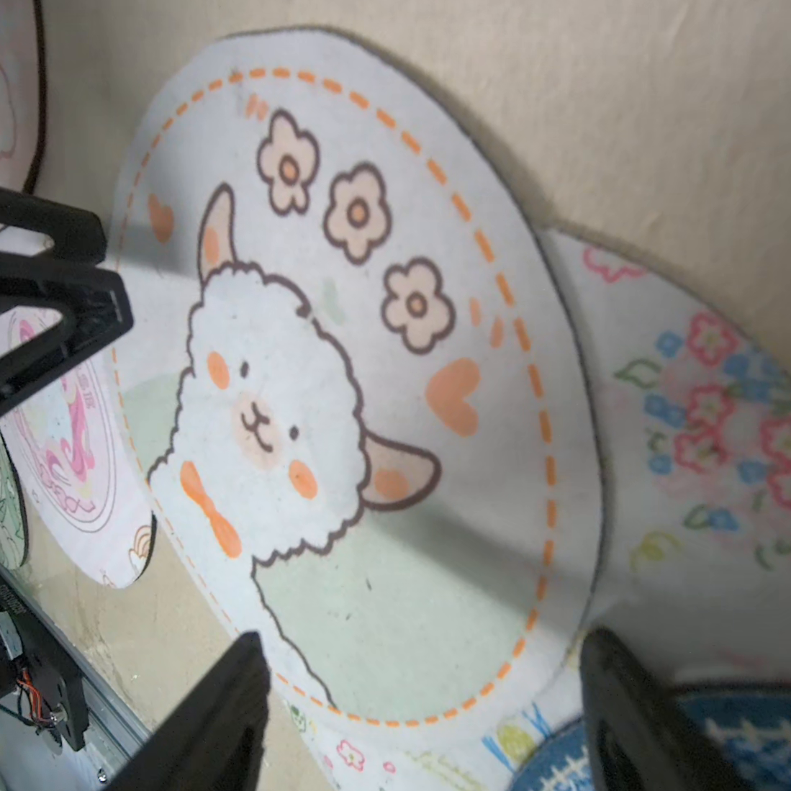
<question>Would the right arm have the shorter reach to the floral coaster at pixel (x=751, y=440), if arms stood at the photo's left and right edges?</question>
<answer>Yes</answer>
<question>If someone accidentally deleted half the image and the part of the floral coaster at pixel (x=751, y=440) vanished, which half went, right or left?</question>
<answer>Right</answer>
